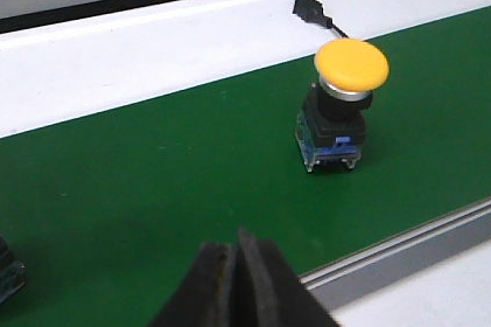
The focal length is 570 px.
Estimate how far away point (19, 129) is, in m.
0.43
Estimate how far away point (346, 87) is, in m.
0.28
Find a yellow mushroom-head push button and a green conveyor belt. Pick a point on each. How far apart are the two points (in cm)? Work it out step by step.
Yellow mushroom-head push button: pixel (352, 68), depth: about 28.8 cm
Green conveyor belt: pixel (106, 200), depth: about 31.3 cm
Offset across the image: about 14.6 cm
Depth offset = 31.3 - 28.8 = 2.5 cm
Straight-line distance = sqrt(offset across the image^2 + depth offset^2) = sqrt(14.6^2 + 2.5^2) = 14.8 cm
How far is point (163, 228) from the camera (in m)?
0.30
